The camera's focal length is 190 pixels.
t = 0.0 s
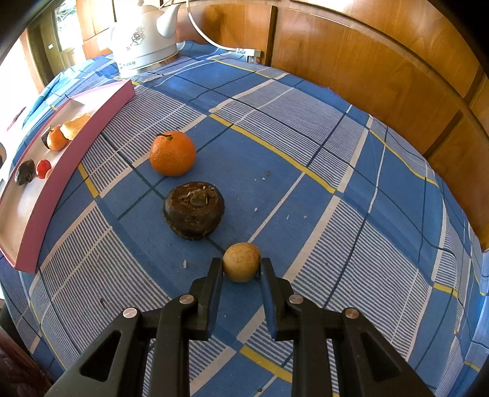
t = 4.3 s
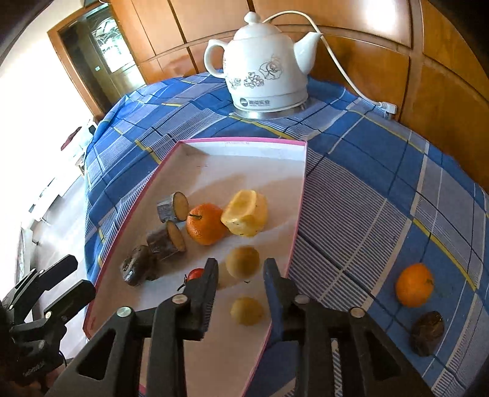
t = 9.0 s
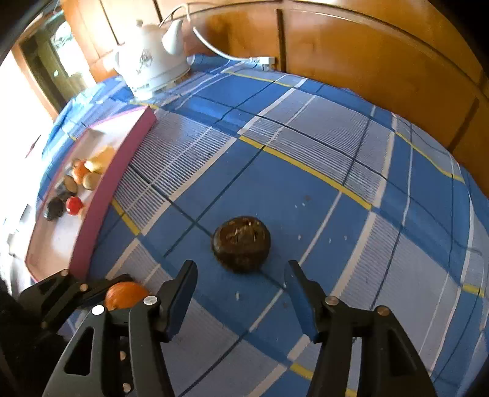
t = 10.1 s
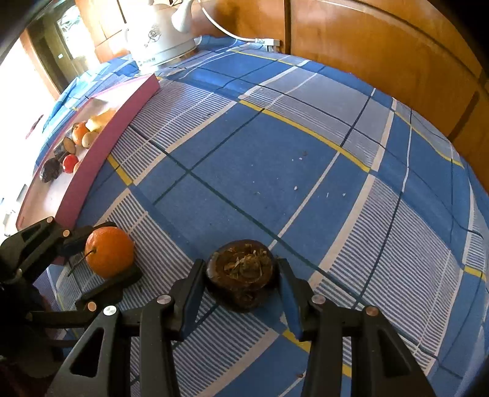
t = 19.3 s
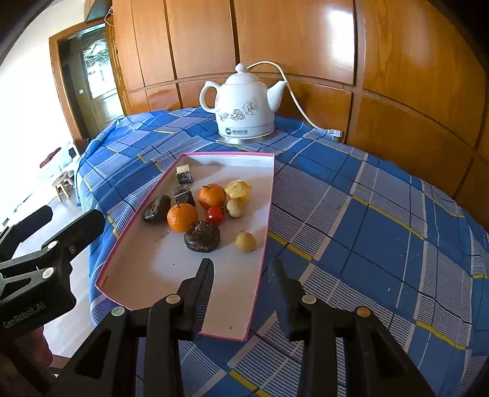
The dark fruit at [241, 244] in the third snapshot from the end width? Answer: 45 mm
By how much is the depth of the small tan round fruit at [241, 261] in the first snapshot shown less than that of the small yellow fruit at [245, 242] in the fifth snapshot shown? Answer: 98 mm
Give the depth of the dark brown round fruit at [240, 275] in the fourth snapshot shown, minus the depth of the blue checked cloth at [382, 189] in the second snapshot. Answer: -78 mm
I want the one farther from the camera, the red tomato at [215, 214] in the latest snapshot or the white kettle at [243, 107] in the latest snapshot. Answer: The white kettle
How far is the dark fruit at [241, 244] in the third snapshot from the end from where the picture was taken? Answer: 133 mm
